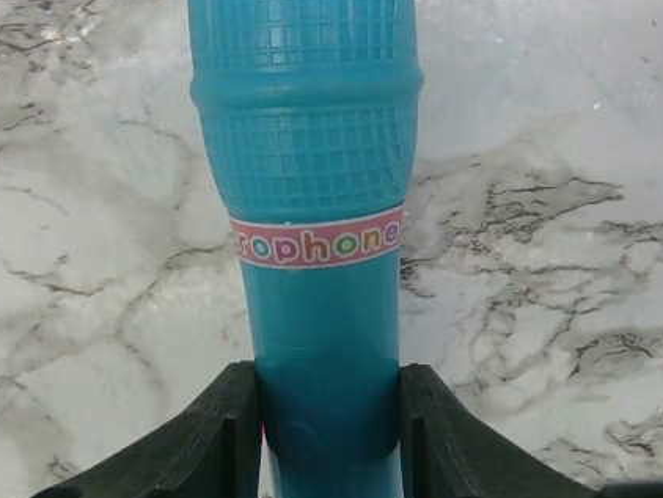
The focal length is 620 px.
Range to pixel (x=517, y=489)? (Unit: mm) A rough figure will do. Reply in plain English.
Pixel (x=517, y=489) lies at roughly 71 mm from the camera.
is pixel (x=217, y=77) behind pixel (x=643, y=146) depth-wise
no
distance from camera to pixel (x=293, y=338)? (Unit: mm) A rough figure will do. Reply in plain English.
Relative to the camera, pixel (x=293, y=338) sits at a depth of 123 mm.
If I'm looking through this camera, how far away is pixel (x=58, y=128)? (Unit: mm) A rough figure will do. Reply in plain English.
Pixel (x=58, y=128) is at a depth of 181 mm.
